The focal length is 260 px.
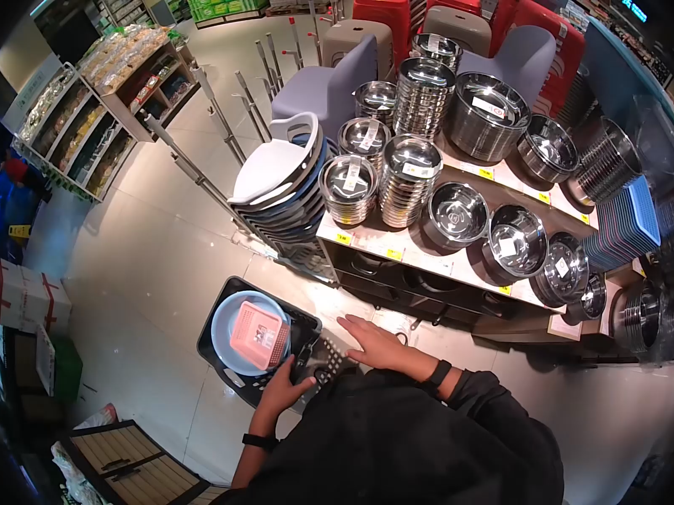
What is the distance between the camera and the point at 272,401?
1.398 ft

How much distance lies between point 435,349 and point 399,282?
17.85 inches

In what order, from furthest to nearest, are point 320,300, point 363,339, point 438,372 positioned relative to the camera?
1. point 320,300
2. point 363,339
3. point 438,372

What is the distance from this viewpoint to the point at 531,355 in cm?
115.0

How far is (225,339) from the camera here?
915 millimetres

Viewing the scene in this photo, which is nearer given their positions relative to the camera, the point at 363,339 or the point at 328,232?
the point at 363,339

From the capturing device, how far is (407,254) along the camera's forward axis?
639 millimetres

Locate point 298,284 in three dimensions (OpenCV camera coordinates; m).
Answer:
(-0.215, 0.180, 1.414)

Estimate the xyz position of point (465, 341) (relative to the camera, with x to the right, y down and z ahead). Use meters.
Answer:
(0.692, 0.483, 1.219)

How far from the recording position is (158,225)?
2.066 m

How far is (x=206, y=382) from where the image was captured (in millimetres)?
1226

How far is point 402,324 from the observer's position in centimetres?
130.8

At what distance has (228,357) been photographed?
2.824 feet

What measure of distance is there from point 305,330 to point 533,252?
1.097 meters

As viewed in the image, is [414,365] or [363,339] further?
[363,339]

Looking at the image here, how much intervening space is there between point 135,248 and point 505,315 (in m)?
2.965

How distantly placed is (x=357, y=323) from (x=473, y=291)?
1.660 feet

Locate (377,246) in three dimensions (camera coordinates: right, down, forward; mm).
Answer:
(103, -14, 649)

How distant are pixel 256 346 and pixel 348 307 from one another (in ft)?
1.945

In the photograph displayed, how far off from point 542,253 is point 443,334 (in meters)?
0.854

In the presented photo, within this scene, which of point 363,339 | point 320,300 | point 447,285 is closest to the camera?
point 363,339

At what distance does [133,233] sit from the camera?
1866 millimetres

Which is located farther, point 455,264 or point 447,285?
point 447,285
